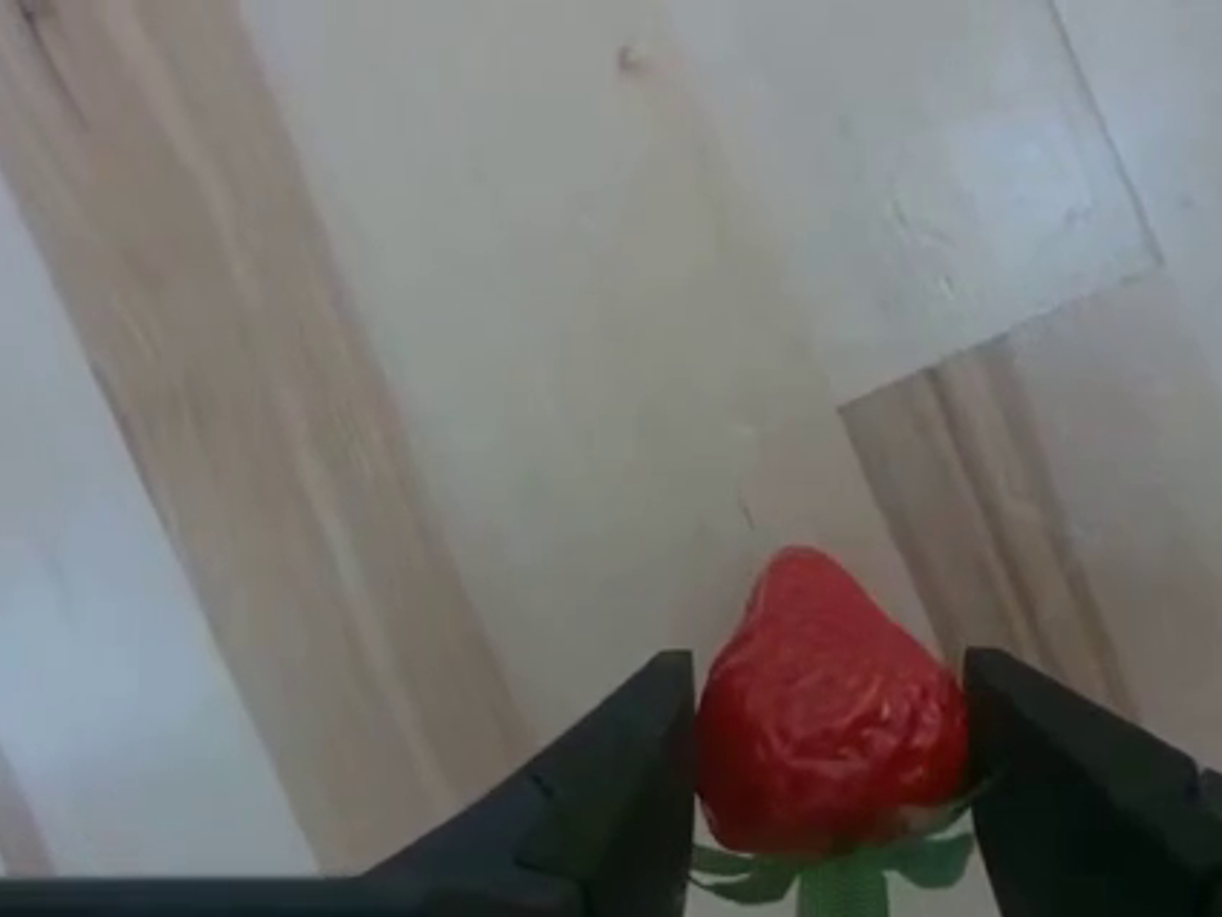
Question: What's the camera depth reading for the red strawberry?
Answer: 91 millimeters

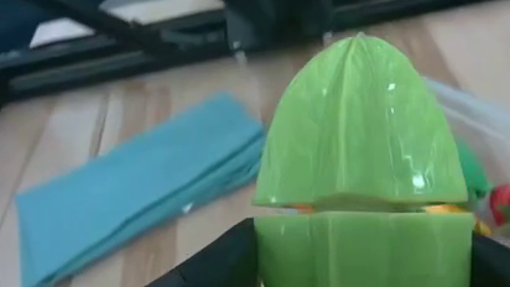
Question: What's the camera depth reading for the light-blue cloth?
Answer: 378 millimeters

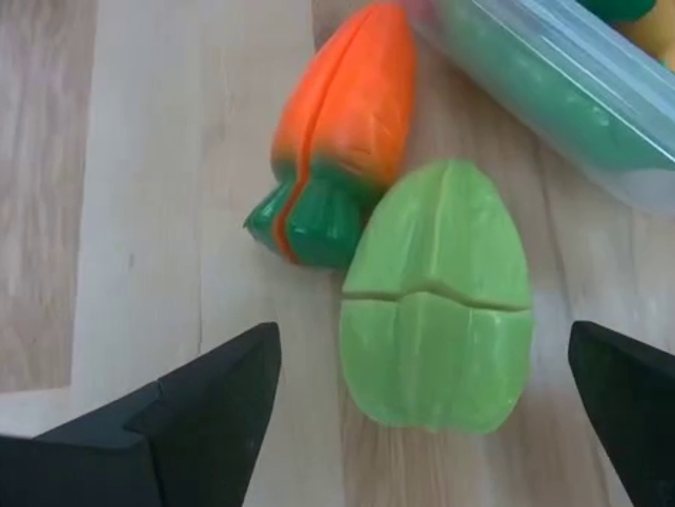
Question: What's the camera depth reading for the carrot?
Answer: 130 millimeters

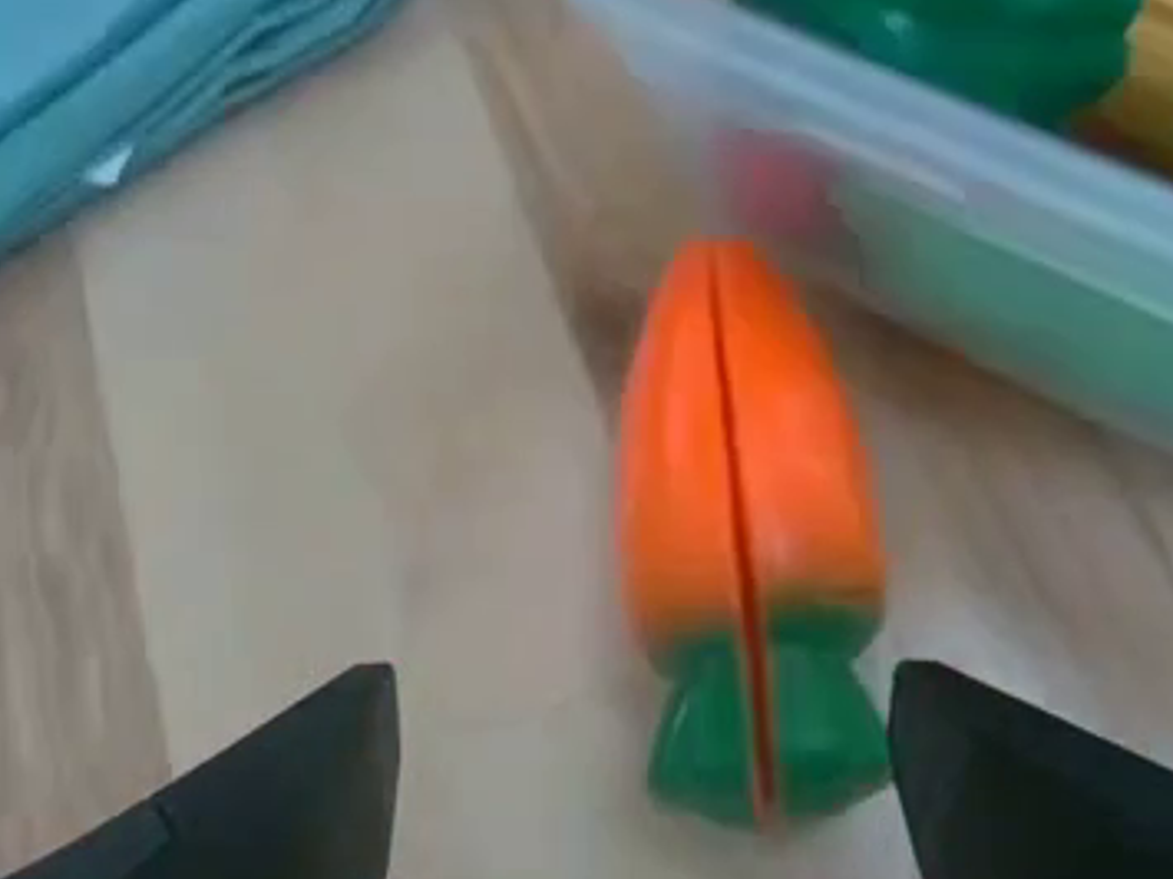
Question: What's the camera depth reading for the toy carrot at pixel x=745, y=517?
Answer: 145 millimeters

